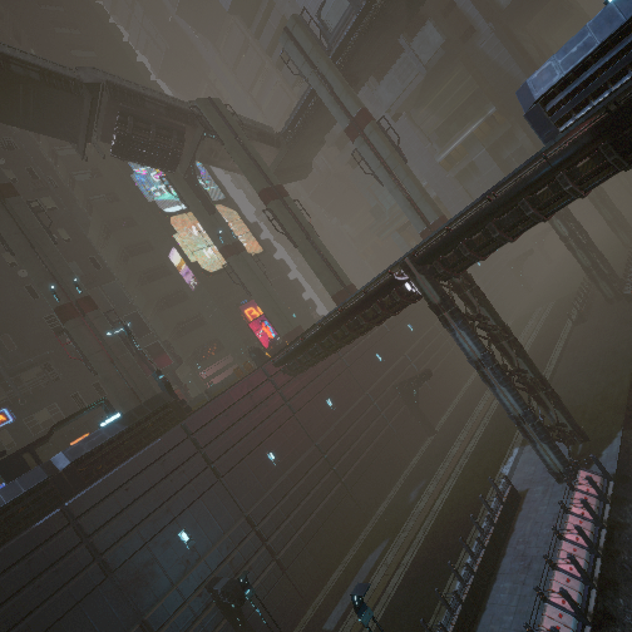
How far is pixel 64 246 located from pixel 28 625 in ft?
83.4

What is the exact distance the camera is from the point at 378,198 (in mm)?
47779

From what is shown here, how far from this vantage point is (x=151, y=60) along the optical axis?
239ft

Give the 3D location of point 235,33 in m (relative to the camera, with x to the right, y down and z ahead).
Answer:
(-12.23, -43.45, 61.81)

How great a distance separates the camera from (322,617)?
2010 cm

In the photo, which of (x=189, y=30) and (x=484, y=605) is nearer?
(x=484, y=605)

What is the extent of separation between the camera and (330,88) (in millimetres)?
27512

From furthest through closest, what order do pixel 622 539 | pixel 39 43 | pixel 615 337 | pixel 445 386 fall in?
pixel 39 43 > pixel 445 386 > pixel 615 337 > pixel 622 539

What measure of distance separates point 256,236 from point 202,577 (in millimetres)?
32250

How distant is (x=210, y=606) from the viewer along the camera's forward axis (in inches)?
768

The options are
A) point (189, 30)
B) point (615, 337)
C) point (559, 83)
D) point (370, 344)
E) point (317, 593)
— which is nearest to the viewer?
point (559, 83)

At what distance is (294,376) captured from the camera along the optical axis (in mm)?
27020

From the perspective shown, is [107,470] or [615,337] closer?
[107,470]

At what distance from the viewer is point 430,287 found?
1726 centimetres

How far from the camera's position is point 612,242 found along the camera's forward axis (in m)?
46.5

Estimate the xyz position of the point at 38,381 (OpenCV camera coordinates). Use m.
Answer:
(-19.90, 4.72, 30.15)

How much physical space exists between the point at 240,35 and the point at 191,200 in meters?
42.8

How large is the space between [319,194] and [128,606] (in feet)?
177

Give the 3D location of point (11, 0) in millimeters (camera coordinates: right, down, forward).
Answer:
(-29545, -30836, 40502)

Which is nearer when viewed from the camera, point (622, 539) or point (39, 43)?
point (622, 539)

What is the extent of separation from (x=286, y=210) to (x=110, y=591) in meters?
23.3

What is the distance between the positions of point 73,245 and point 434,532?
3285 cm

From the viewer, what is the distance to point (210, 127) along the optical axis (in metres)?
28.8
